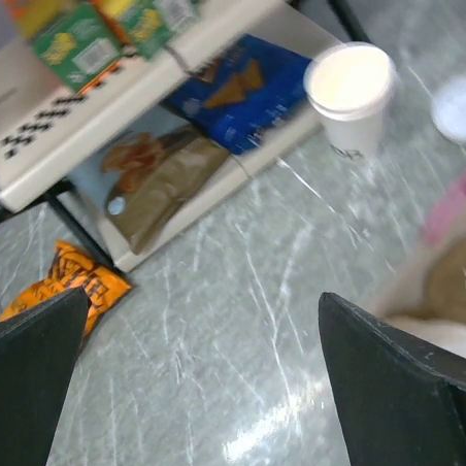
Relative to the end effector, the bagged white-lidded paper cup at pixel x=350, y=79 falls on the right.
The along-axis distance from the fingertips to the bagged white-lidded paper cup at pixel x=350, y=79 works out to 13.5 in.
